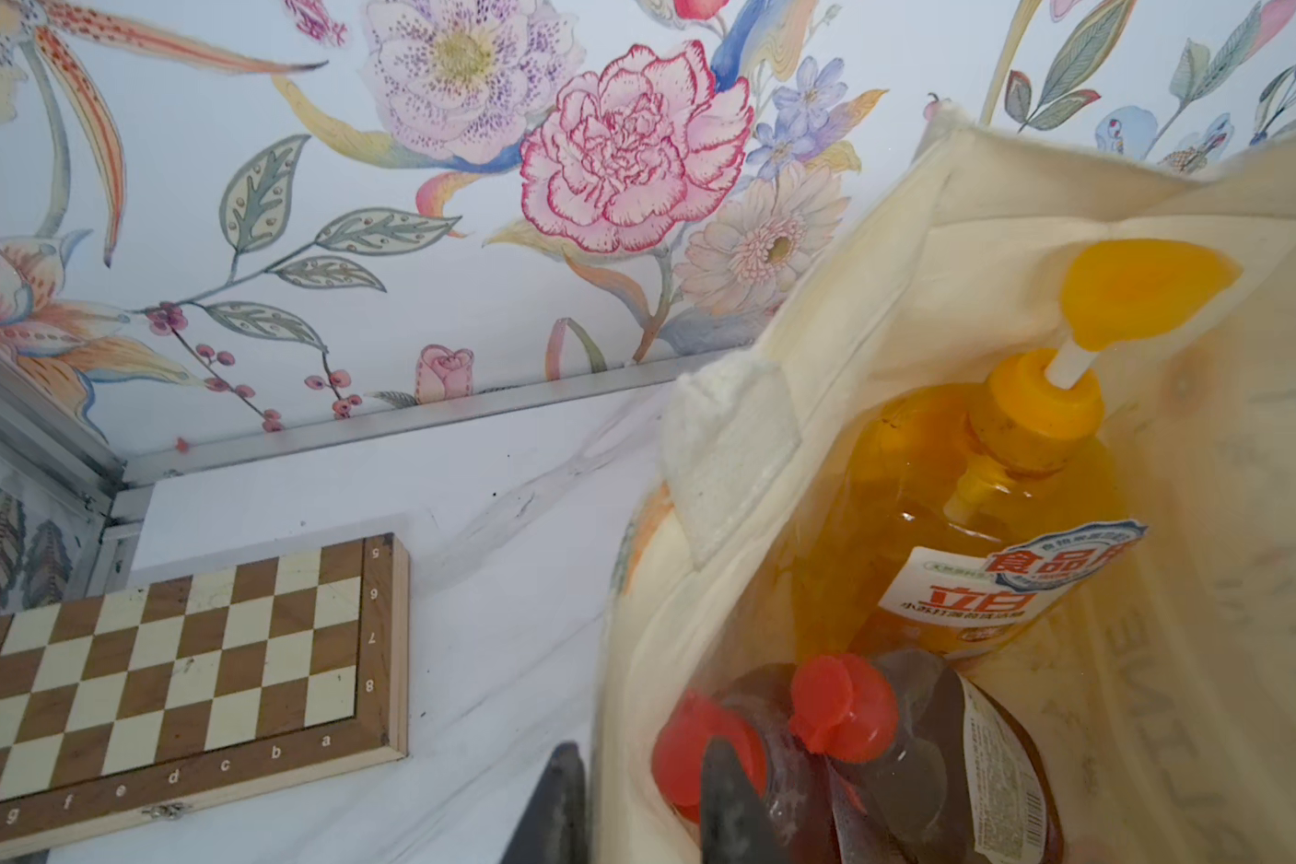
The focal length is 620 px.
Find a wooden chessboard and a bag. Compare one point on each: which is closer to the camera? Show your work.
Wooden chessboard: pixel (179, 695), depth ≈ 34.3 cm
Bag: pixel (1272, 695), depth ≈ 19.9 cm
Comparison: 19.9 < 34.3
Closer to the camera: bag
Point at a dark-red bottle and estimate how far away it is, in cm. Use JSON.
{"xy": [793, 779], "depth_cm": 20.7}
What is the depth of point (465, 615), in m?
0.40
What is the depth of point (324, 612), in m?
0.37
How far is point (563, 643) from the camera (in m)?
0.38
